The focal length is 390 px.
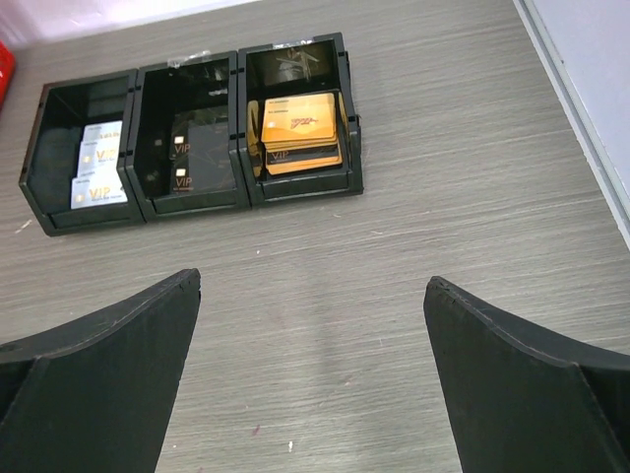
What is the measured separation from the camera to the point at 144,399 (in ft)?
0.341

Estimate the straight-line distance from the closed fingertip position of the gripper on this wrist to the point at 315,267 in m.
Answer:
0.258

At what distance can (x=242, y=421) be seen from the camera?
359 mm

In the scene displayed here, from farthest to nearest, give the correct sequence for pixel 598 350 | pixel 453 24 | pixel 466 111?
pixel 453 24, pixel 466 111, pixel 598 350

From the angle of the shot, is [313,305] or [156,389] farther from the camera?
[313,305]

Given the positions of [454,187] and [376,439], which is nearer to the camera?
[376,439]

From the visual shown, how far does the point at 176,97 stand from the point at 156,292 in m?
0.420

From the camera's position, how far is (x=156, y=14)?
0.601 m

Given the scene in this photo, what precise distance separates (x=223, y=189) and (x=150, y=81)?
16.4 cm

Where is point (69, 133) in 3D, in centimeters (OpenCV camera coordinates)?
(-30.7, -12.7, 47.4)

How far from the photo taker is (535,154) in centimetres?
42.6

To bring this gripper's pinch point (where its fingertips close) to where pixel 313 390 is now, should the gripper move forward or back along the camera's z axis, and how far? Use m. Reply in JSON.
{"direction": "forward", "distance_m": 0.212}

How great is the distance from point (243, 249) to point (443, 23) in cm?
40.5

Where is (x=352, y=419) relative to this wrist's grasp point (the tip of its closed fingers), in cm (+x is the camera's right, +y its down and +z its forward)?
(3.6, 14.8, 19.9)

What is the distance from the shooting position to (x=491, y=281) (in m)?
0.379

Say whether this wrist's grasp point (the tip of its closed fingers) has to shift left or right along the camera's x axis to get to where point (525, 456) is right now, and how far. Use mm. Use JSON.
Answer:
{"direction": "right", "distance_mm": 46}

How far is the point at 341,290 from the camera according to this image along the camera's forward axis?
395 mm

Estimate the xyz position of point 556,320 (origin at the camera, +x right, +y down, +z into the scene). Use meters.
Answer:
(0.225, 0.079, 0.359)

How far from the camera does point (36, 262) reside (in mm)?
451

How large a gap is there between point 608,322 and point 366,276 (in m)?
0.226

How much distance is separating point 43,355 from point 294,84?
459 millimetres

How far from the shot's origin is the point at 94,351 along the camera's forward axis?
81 millimetres

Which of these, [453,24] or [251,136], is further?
[453,24]

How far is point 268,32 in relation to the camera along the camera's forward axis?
552 mm

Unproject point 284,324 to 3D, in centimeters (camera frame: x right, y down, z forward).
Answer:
(-3.2, 8.9, 38.8)

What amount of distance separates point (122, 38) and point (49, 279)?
1.249ft

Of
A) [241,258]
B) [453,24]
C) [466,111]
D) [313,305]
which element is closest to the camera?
[313,305]
